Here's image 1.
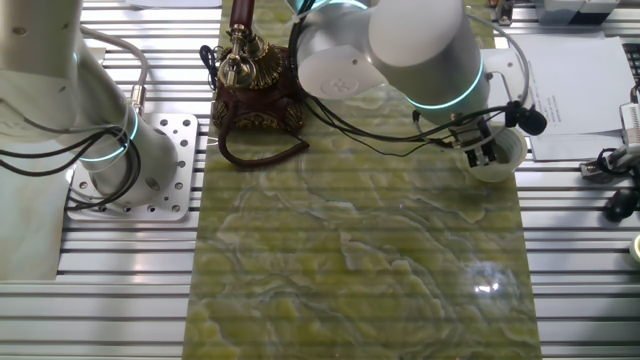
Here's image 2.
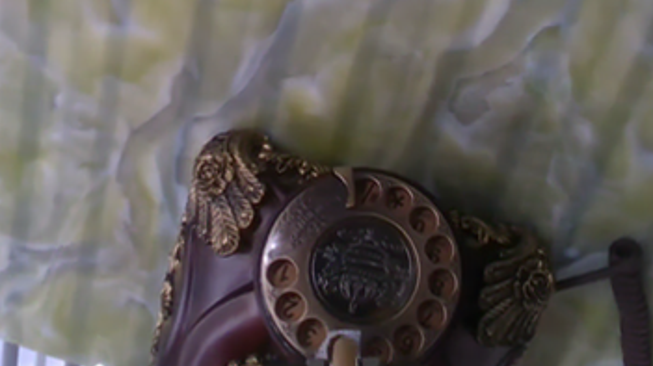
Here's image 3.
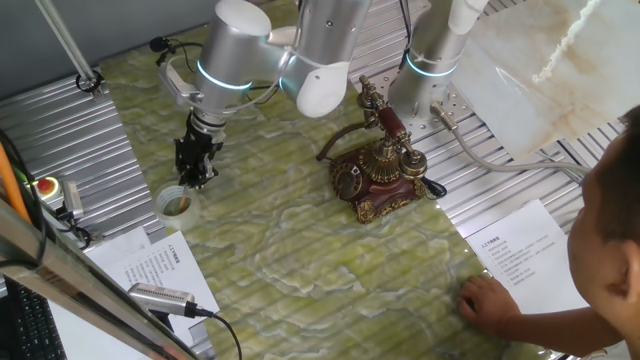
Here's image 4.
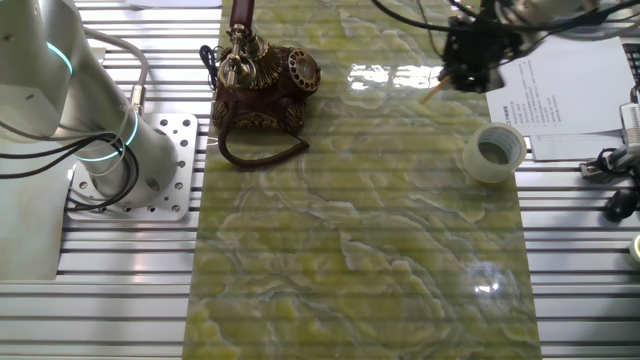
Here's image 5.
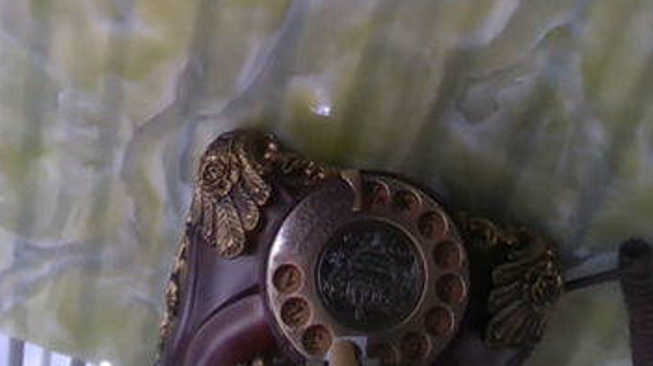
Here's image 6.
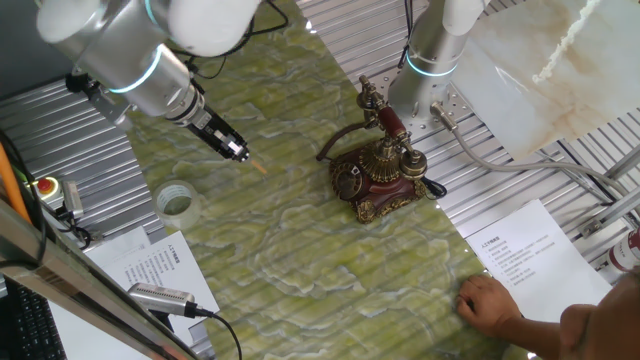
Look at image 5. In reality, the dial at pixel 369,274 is 0.081 metres wide.
